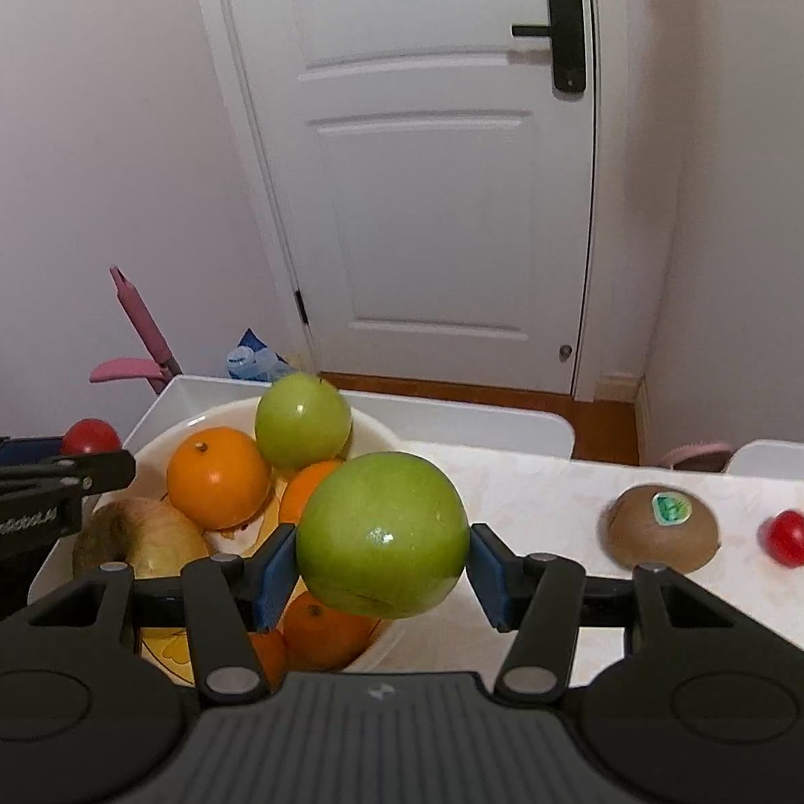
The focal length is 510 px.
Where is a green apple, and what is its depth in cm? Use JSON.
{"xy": [381, 531], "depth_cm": 11.0}
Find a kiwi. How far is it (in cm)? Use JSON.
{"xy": [660, 525], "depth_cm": 21.1}
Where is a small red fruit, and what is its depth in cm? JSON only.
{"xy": [92, 436], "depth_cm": 19.6}
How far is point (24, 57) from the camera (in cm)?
45.8
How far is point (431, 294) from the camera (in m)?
1.224
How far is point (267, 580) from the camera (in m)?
0.103
